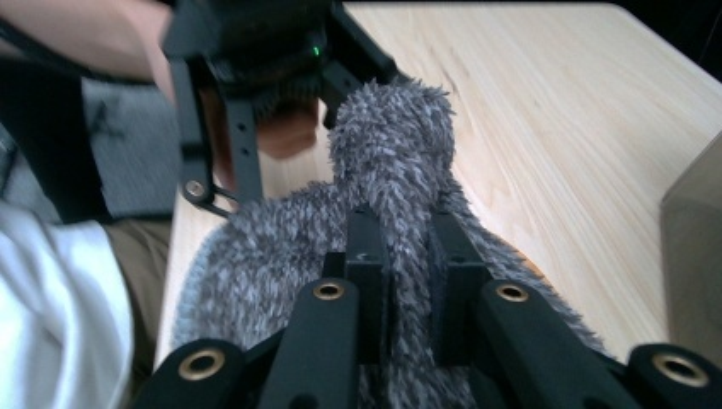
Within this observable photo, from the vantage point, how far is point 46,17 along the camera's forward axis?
0.23m

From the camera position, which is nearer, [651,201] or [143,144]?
[651,201]

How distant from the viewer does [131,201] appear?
41.33 inches

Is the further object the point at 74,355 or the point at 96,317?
the point at 96,317

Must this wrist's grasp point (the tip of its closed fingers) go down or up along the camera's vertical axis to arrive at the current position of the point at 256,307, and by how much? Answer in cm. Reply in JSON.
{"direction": "down", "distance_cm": 1.8}

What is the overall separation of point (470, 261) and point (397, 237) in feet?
0.06

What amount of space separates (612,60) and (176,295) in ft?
1.77

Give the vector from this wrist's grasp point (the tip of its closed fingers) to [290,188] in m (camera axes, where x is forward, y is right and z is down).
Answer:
(0.175, -0.064, -0.019)

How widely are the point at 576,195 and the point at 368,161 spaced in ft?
0.91

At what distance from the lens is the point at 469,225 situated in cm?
9.8

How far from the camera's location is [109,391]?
0.26 meters

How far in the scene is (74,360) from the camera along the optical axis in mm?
244

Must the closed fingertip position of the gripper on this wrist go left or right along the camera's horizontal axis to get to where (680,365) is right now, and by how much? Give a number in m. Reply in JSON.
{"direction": "right", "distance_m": 0.038}

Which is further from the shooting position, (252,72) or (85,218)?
(85,218)

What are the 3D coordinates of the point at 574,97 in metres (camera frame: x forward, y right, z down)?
(0.397, 0.231, -0.115)

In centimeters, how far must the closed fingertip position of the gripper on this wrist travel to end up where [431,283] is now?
3.4

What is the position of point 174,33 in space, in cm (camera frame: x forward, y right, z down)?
(14.4, -7.3, -6.7)

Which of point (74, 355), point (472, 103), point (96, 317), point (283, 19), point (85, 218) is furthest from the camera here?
point (85, 218)

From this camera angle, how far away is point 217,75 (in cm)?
14.4

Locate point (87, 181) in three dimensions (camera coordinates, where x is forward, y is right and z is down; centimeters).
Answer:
(42.2, -31.4, -2.6)

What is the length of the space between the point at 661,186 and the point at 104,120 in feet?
4.88

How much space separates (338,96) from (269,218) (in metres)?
0.08

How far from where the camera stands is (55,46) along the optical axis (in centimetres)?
24.1

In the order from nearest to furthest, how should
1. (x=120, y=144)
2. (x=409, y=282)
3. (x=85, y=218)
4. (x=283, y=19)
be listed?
(x=409, y=282) → (x=283, y=19) → (x=85, y=218) → (x=120, y=144)

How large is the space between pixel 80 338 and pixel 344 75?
0.834ft

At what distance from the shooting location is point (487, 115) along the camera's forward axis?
0.37 m

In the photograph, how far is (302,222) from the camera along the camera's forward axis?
0.320 ft
